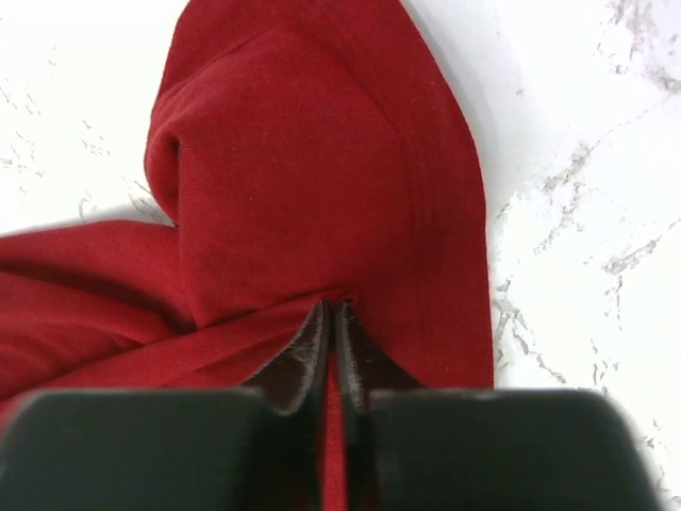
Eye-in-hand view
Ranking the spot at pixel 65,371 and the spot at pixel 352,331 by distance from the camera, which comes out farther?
The spot at pixel 65,371

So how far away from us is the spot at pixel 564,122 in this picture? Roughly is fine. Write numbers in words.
One hundred twenty-six millimetres

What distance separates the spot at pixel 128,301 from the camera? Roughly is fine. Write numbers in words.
One hundred seventy-eight millimetres

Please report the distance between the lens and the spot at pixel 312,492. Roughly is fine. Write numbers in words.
Sixty-five millimetres

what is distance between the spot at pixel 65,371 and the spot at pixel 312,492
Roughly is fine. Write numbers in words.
One hundred eighty millimetres

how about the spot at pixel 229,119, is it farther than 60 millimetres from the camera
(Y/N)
Y

